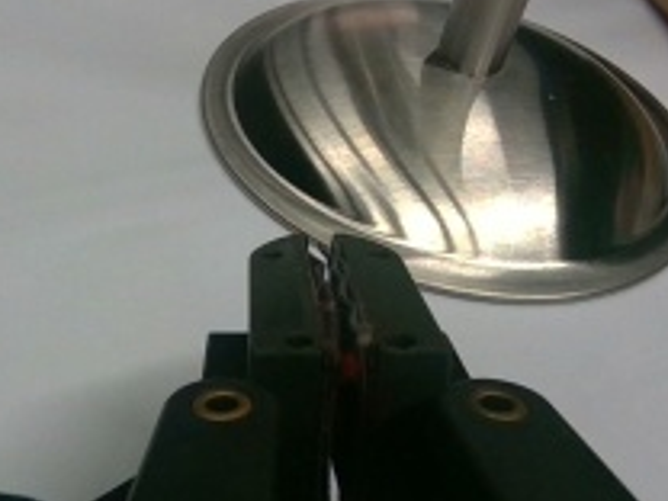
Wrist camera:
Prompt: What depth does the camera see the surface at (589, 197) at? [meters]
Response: 0.196

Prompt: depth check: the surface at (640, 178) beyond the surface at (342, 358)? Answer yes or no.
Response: Yes.

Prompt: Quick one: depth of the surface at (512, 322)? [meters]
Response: 0.165

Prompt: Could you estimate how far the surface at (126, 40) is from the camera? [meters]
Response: 0.221

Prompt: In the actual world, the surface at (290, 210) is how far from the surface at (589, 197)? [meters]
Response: 0.082

